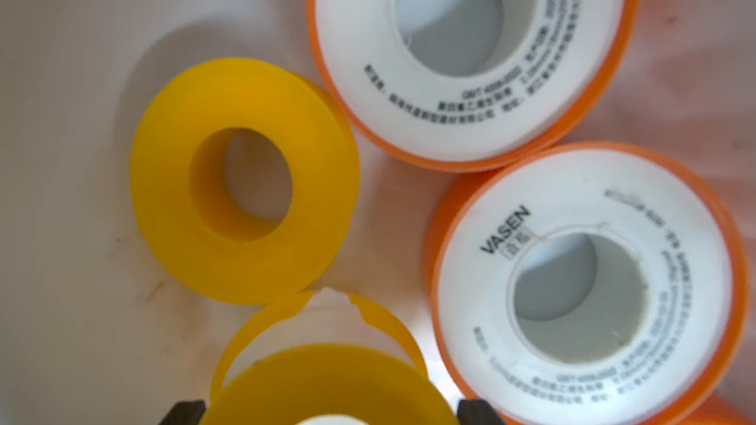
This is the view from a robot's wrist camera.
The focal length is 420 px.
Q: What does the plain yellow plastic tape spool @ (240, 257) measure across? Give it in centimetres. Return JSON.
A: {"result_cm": 5.8}
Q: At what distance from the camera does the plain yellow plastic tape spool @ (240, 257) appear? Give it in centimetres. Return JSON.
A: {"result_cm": 10.7}
